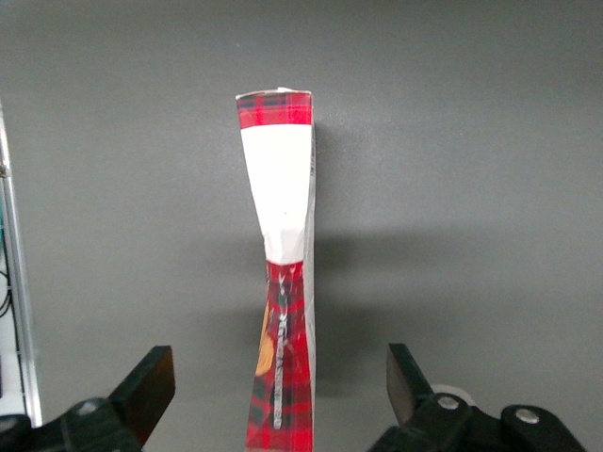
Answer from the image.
Question: How far is the red cookie box located at (280, 283) from the tool's pointing line, up or down, in the wrist camera image?
Answer: It's 0.017 m up.

Question: I need the approach-axis distance from the fingertips to the red cookie box located at (280, 283).
Answer: About 0.042 m along the axis.

